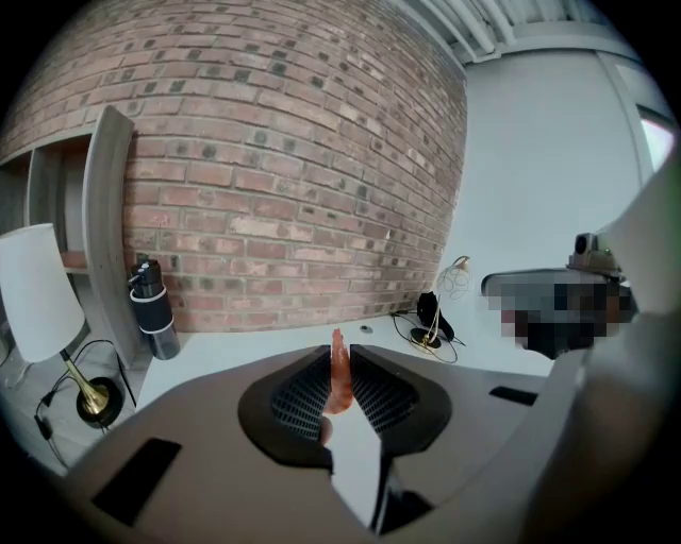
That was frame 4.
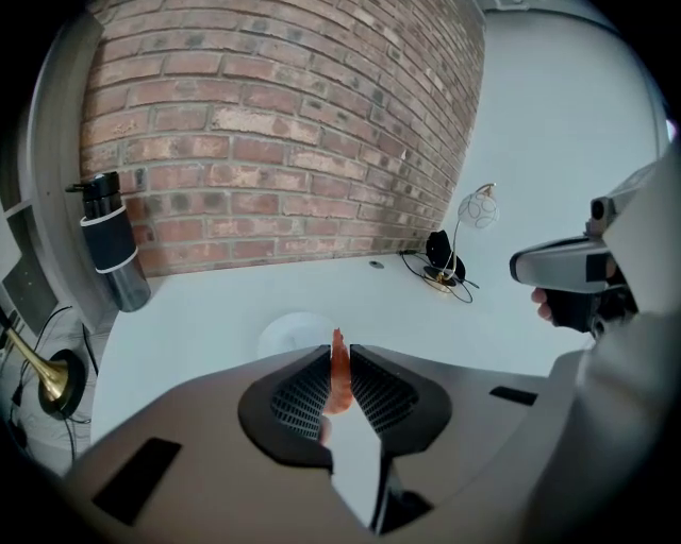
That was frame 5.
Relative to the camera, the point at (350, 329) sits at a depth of 30 cm.
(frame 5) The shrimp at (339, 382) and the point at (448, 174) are 95 cm apart.
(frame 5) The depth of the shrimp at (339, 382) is 10 cm.
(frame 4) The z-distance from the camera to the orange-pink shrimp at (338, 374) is 10 cm.
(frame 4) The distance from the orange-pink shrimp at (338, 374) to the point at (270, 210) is 41 cm.
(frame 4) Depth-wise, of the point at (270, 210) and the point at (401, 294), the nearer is the point at (270, 210).
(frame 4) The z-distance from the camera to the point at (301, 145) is 36 cm.
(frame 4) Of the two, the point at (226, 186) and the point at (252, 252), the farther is the point at (252, 252).
